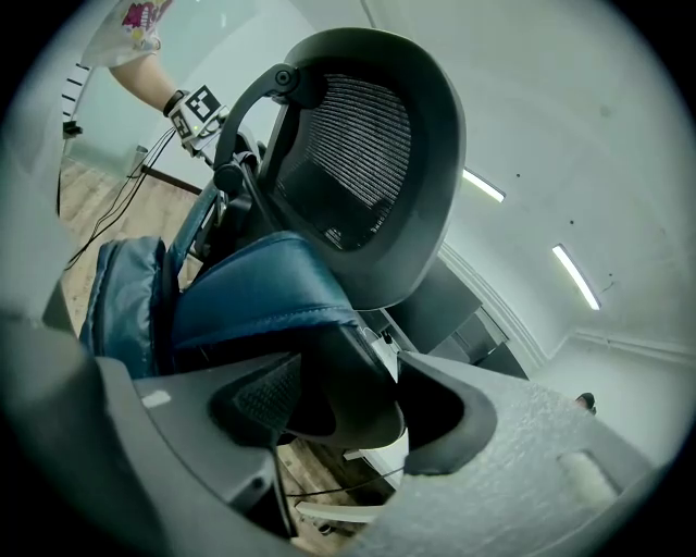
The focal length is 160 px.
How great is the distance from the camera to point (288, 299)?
96 millimetres

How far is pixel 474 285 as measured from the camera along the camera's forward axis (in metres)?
2.465

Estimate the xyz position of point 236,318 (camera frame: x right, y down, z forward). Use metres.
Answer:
(-0.071, 0.028, 0.090)

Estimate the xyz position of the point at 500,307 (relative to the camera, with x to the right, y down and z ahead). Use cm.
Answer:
(260.2, 56.6, 219.7)

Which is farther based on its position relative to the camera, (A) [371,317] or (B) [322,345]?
(A) [371,317]

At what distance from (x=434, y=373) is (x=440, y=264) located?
61.0cm

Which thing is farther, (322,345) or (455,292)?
(455,292)

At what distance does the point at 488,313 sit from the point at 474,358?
2330mm

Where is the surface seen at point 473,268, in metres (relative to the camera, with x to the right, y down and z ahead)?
(2.157, -0.106, 2.447)

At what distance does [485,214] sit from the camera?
7.315 ft

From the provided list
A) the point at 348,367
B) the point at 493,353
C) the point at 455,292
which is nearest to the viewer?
the point at 348,367

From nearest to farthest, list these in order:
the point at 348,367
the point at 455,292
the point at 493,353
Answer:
the point at 348,367 → the point at 455,292 → the point at 493,353

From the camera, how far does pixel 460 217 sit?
2515 mm

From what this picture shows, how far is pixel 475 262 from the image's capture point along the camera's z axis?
2420 mm

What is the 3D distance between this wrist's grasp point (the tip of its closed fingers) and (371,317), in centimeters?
65.8

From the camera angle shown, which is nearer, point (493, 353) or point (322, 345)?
point (322, 345)

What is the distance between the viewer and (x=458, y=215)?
8.327ft

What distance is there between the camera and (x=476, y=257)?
2406 millimetres

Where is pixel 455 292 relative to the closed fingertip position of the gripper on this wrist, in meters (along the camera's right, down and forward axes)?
(0.402, 0.013, 0.441)

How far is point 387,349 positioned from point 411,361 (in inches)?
27.54

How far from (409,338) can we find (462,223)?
9.345 feet

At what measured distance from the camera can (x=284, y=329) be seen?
0.092 m

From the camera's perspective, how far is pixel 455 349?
27.41 inches

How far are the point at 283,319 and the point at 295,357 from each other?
0.94 inches

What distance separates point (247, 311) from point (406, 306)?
0.614 meters
